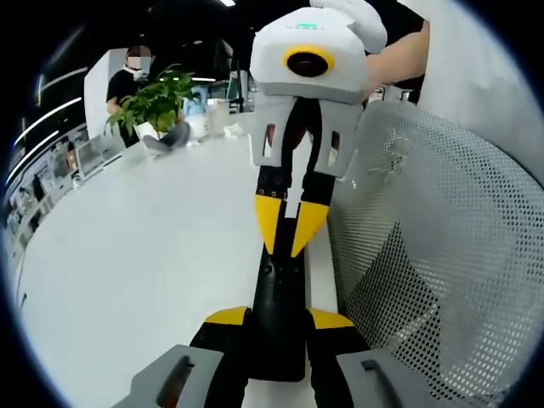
Measure how much further back the potted green plant at x=153, y=102 is relative to the long black remote control at x=279, y=314.
Answer:
0.264 metres.
Measure how much further back the spot at x=161, y=110 is relative to the spot at x=262, y=309.
Answer:
0.308 metres.
Measure how much further back the spot at x=232, y=141 is relative to the spot at x=273, y=250.
Answer:
0.358 metres.
Measure how much further back the spot at x=158, y=246 is relative to the spot at x=180, y=277.
Answer:
0.029 metres.
